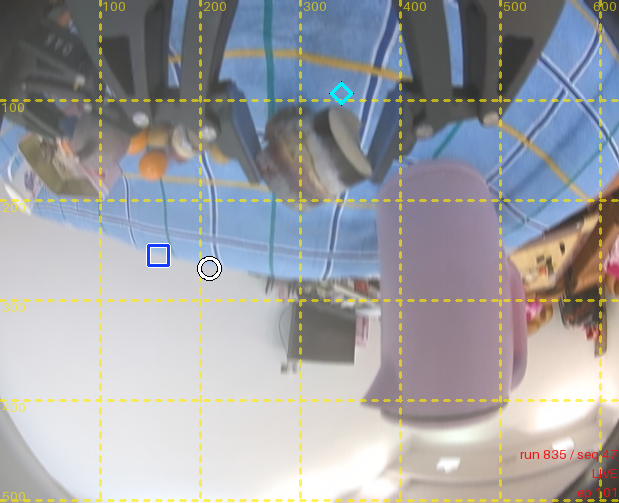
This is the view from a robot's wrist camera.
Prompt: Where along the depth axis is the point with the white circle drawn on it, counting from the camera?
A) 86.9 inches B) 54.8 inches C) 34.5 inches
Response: B

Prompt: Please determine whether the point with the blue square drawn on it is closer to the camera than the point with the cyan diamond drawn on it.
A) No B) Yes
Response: A

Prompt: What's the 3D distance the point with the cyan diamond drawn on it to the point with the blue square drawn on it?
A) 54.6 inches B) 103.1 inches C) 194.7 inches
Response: A

